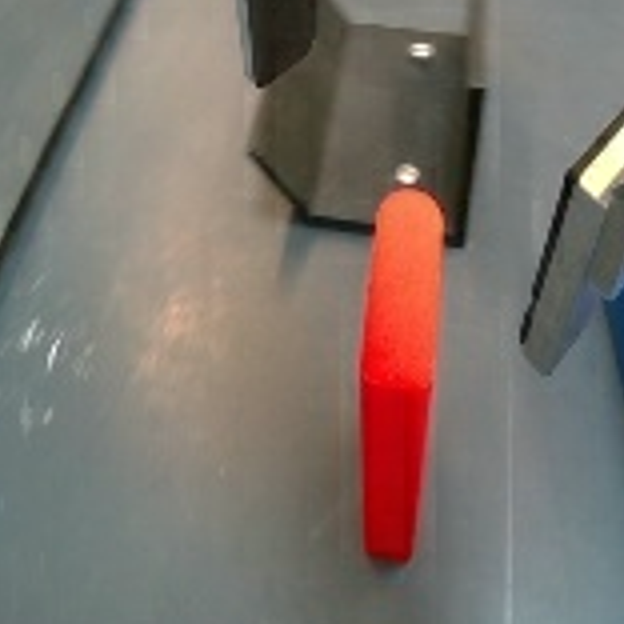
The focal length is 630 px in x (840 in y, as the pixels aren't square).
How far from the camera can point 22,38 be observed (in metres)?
0.35

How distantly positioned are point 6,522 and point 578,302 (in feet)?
0.78

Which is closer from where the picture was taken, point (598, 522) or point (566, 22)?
point (598, 522)

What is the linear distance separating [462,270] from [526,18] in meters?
0.16

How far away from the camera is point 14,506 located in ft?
0.87

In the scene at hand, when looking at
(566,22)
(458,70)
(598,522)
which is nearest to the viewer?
(598,522)

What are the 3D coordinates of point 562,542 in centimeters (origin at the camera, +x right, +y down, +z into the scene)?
(9.8, 6.8, 23.9)

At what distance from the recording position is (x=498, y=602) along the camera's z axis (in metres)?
0.23

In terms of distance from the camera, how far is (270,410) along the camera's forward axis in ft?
0.91

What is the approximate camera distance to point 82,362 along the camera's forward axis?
0.29 meters

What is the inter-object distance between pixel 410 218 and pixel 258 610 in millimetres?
128

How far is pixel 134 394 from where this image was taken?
285 mm

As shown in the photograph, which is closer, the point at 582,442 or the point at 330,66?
the point at 582,442

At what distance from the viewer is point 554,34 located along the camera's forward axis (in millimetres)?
375

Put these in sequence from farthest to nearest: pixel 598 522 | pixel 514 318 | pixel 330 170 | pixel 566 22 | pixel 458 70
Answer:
pixel 566 22, pixel 458 70, pixel 330 170, pixel 514 318, pixel 598 522

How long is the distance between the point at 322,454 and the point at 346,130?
5.53 inches

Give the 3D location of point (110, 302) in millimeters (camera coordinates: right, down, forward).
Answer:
(-96, -4, 308)

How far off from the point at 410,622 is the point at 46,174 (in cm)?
25.8

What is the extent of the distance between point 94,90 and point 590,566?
326 mm

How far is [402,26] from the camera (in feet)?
1.27

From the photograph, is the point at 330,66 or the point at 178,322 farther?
the point at 330,66

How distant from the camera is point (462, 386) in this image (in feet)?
0.90

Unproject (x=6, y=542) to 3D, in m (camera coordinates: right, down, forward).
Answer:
(-0.121, 0.069, 0.259)
